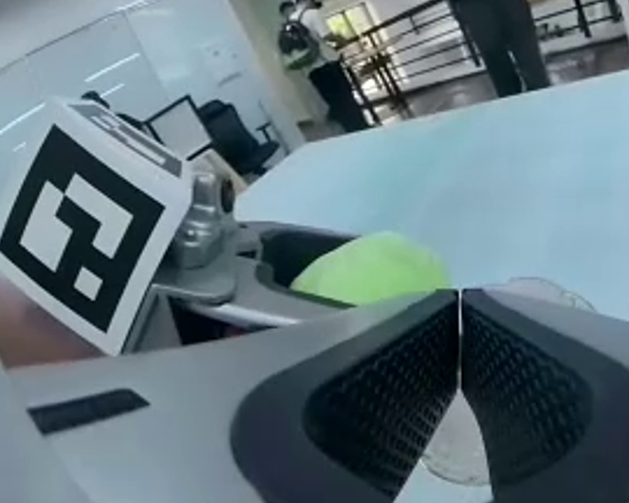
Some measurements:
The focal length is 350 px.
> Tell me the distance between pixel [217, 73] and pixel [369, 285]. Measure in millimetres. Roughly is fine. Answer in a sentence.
Between pixel [217, 73] and pixel [369, 285], the distance is 4251 millimetres.
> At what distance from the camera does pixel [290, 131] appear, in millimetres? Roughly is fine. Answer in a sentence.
Along the camera's viewing axis, pixel [290, 131] is 4334 millimetres out.
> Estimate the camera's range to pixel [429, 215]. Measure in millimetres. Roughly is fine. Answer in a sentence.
In camera coordinates, pixel [429, 215] has a depth of 490 millimetres.
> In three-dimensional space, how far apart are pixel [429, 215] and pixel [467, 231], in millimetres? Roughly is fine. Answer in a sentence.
The vector from pixel [429, 215] to pixel [467, 231] has a length of 84 millimetres.
